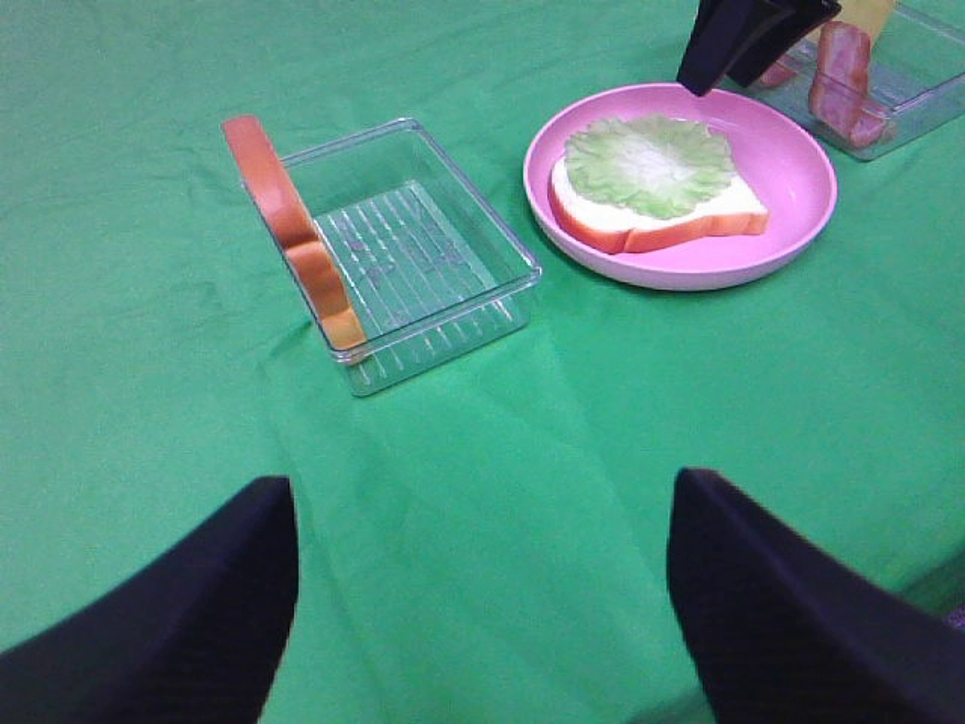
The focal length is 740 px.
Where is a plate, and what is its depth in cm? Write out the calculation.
Position in the image: (781, 162)
Opposite edges: (525, 166), (833, 209)
Apparent size = √((833 − 525)² + (209 − 166)²) = 311 px
True size ≈ 20.6 cm
Distance from the camera = focal length × true size ÷ apparent size = 740 × 20.6 ÷ 311 = 49.0 cm
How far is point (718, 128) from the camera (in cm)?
57.3
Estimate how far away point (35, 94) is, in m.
0.69
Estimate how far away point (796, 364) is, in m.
0.44
